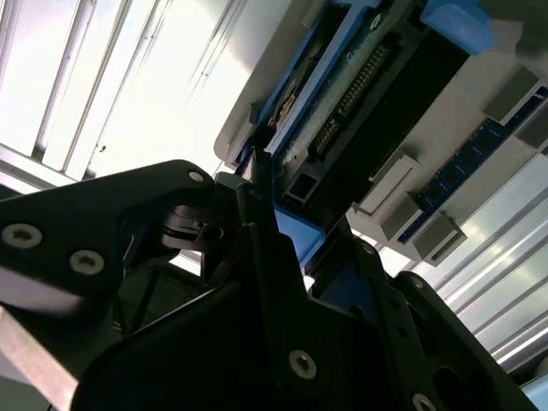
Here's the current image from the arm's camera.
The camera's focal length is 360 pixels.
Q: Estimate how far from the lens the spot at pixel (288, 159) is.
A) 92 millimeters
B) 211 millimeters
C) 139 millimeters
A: C
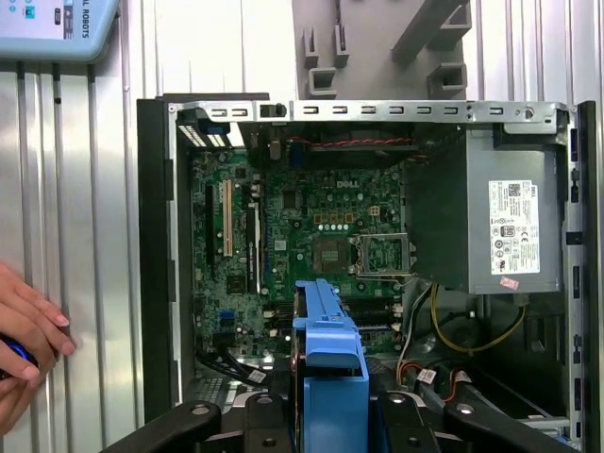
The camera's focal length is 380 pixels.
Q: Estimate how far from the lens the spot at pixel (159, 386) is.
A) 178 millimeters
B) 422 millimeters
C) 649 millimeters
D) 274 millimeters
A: D
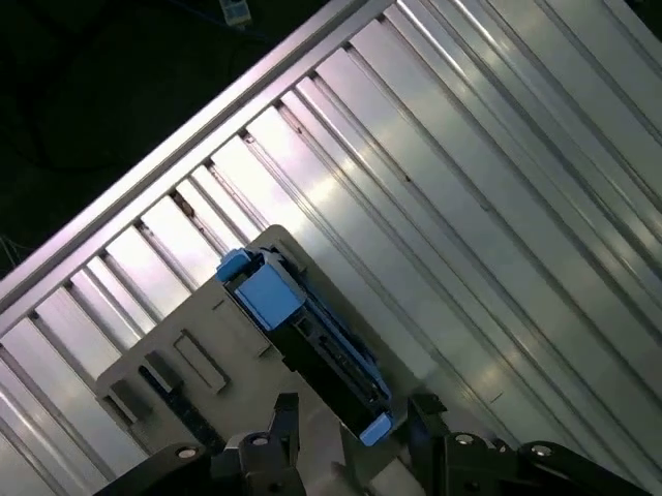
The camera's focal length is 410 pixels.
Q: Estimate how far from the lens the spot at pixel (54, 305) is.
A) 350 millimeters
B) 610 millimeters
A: A
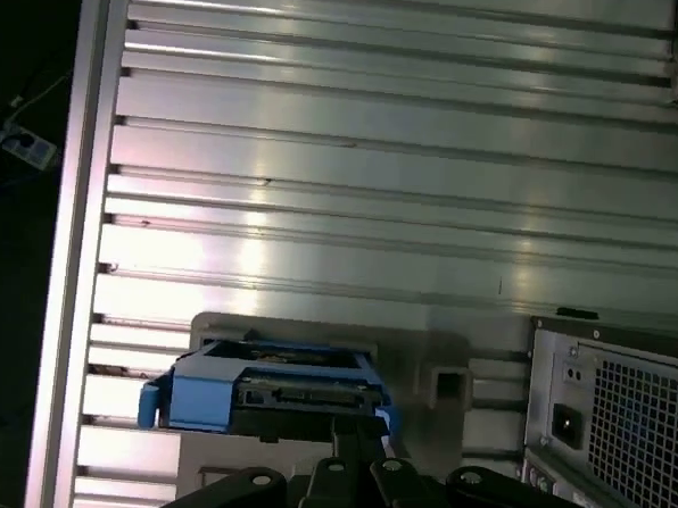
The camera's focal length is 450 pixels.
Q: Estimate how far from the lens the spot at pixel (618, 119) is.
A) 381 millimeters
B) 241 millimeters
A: A
